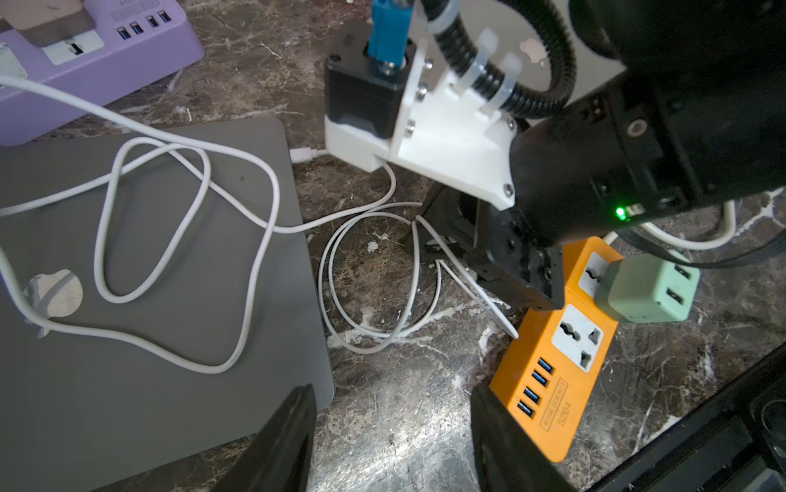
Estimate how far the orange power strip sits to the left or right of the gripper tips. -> right by 11 cm
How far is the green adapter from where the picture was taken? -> roughly 18 cm
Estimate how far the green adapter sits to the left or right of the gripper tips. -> right by 17 cm
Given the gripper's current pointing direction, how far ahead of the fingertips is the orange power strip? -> roughly 7 cm
